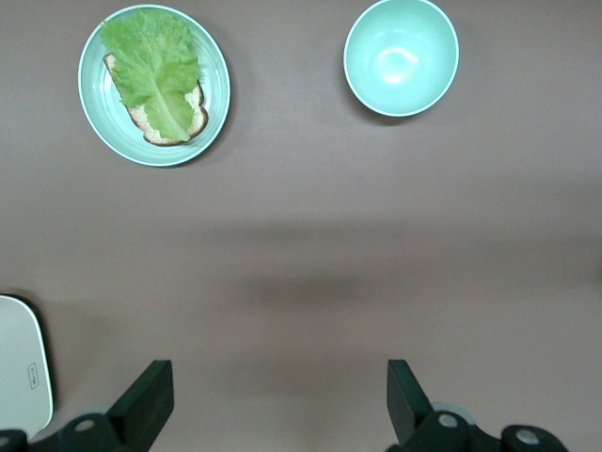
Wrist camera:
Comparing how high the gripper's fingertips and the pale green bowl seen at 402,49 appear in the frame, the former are lower.
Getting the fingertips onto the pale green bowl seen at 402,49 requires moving 135 mm right, 266 mm up and 324 mm forward.
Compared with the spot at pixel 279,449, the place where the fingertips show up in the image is higher.
